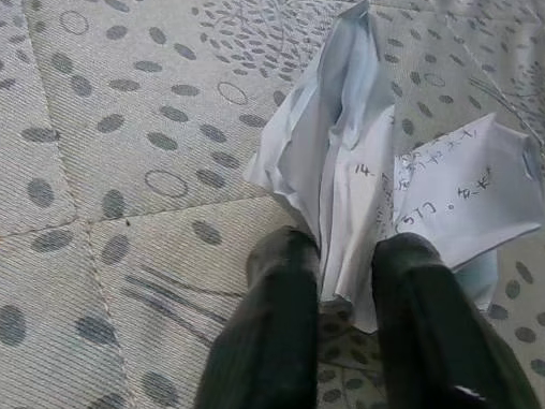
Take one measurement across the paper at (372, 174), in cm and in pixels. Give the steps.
True span ≈ 8.4 cm
Edges: (285, 102), (497, 278)
Span in pixels = √((497 - 285)² + (278 - 102)²) = 276 px
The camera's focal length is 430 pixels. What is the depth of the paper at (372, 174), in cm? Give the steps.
Depth = focal length × true span / span in pixels = 430 × 8.4 / 276 = 13.1 cm
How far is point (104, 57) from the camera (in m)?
0.13
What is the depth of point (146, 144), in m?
0.12
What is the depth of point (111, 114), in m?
0.12
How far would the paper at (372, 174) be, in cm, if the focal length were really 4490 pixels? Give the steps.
Depth = focal length × true span / span in pixels = 4490 × 8.4 / 276 = 136.7 cm
